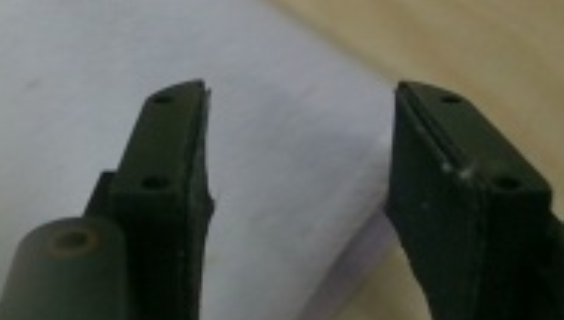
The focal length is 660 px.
Looking at this photo, what's the depth of pixel [82, 22]? Report lengths in inches. No need to be exact. Number only.

7

Is the separation between pixel [339, 291] and the camera under 8 inches?

yep

distance from camera to pixel [487, 285]? Report lengths in inches. No need to be exact. Number only.

3

